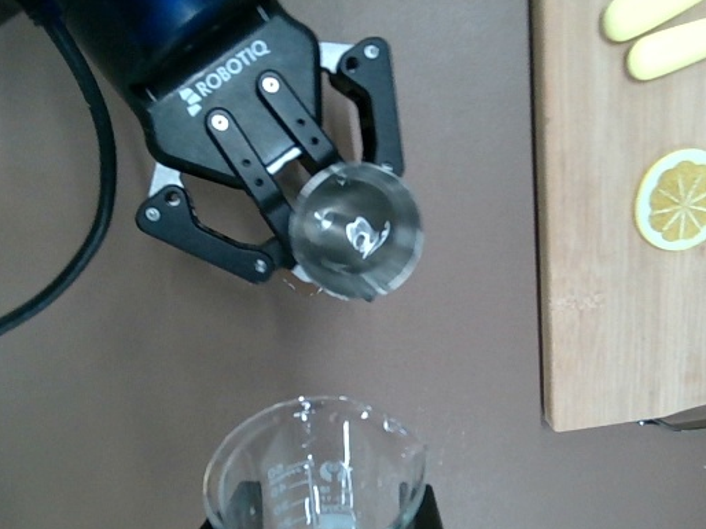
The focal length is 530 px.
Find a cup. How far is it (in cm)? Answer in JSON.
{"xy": [315, 487], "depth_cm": 19.1}
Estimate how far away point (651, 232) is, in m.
0.318
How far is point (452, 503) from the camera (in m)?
0.393
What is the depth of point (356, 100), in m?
0.209
